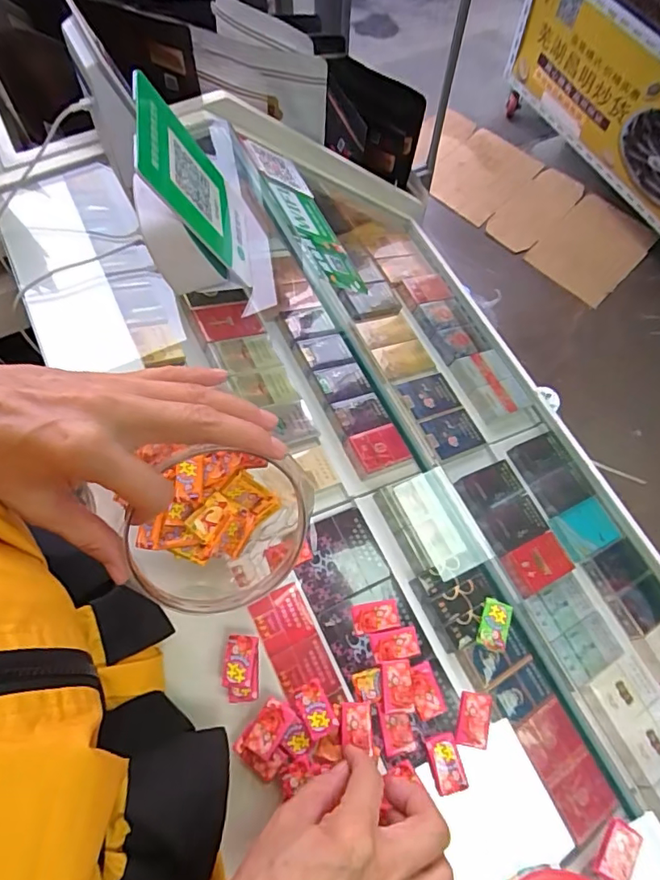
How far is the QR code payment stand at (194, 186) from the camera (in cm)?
46.0
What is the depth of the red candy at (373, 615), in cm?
40.0
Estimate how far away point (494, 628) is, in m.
0.391
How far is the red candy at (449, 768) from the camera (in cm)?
36.2
